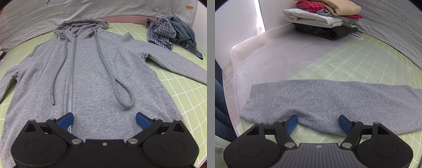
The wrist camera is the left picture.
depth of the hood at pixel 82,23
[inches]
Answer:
15.4 in
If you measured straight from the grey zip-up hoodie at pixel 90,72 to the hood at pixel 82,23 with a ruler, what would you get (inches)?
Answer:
13.9 in
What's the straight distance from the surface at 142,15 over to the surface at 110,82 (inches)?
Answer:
23.1 in
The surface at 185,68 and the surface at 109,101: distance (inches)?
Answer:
11.2 in
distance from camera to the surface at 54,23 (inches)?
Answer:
15.6 in
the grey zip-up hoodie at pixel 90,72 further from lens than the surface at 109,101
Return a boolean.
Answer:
True
